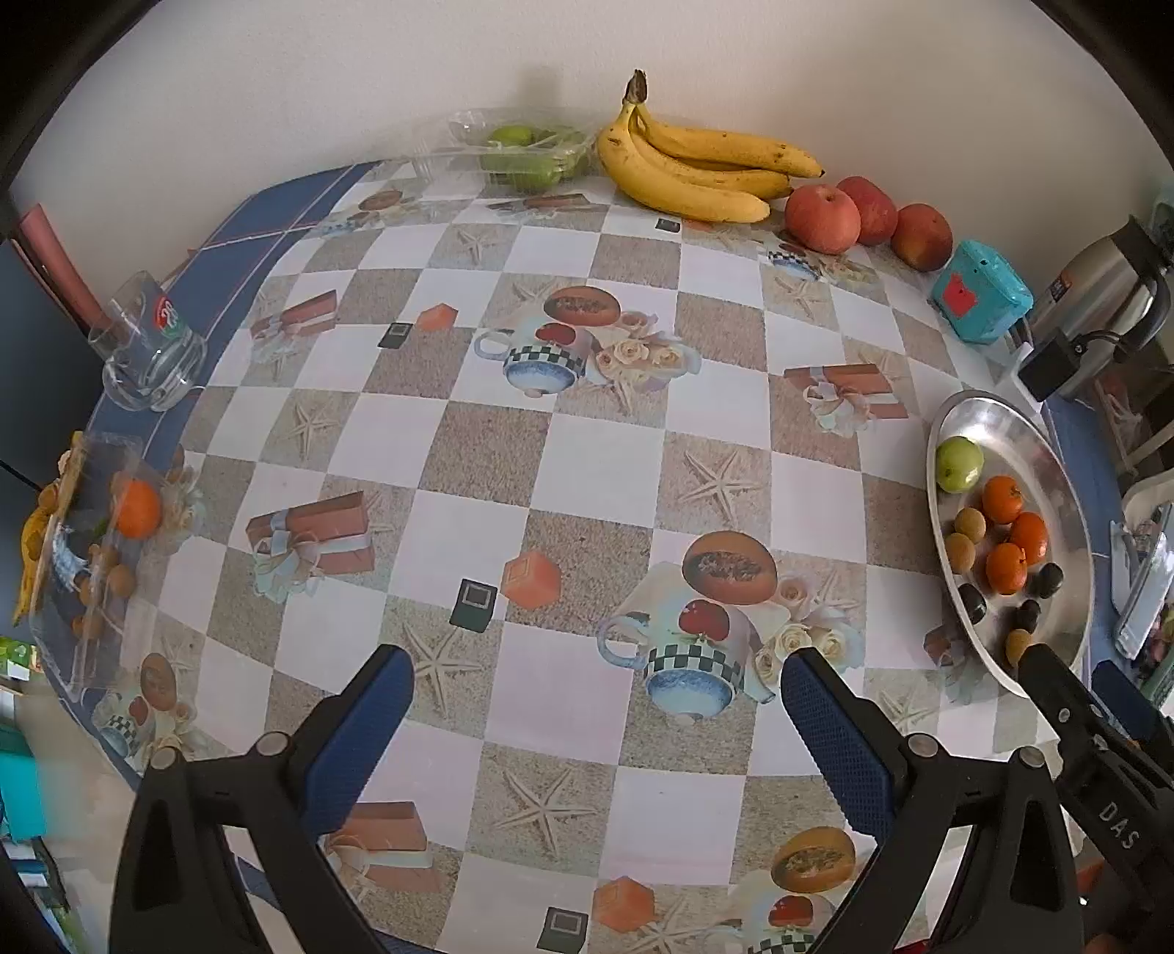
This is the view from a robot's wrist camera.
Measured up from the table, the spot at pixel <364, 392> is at 0.0 centimetres.
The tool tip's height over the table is 9.1 centimetres.
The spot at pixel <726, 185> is 2.8 centimetres above the table.
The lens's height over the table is 22.6 centimetres.
